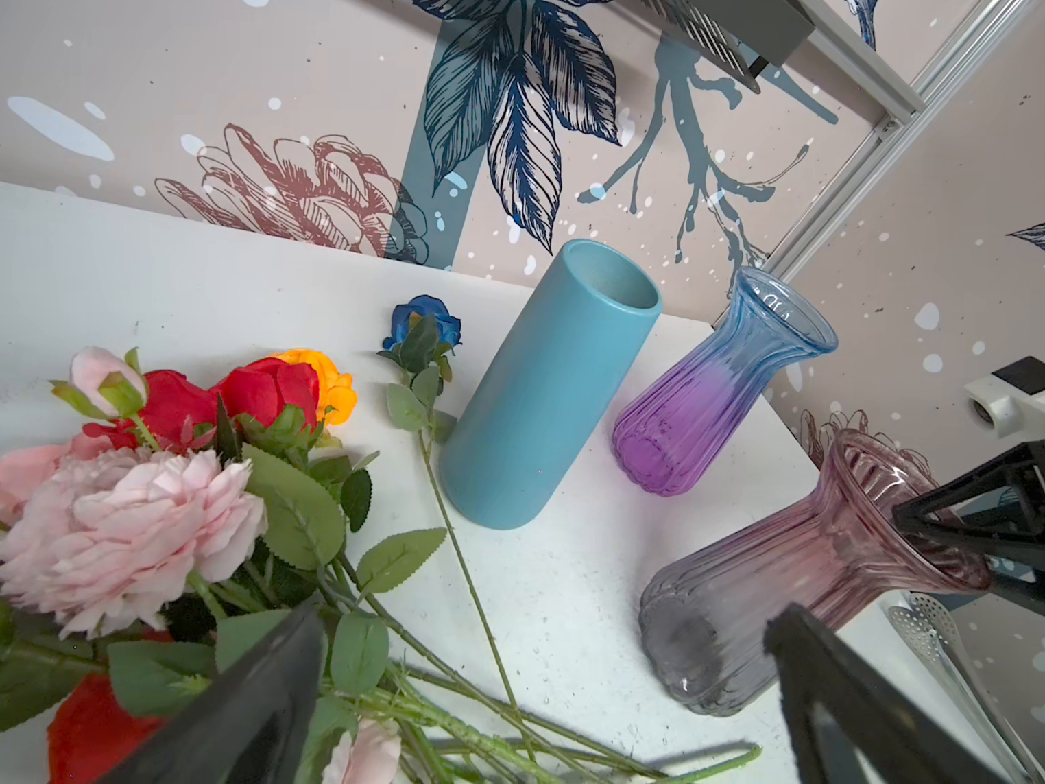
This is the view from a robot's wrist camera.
If the picture were mirrored top-to-bottom, would the blue rose seen at (426, 305) then sit nearer the bottom edge than the pink bloom seen at (129, 519)? Yes
To approach the pink bloom seen at (129, 519) from the side away from the blue rose seen at (426, 305), do I come in from the right or left, in the camera view? Left
Would the pink bloom seen at (129, 519) need a longer hook than the leaf seen at (522, 147) to pull it in to the camera? No
For a narrow frame that holds only half the photo, left or right, which half should go in so the pink bloom seen at (129, 519) is excluded? Right
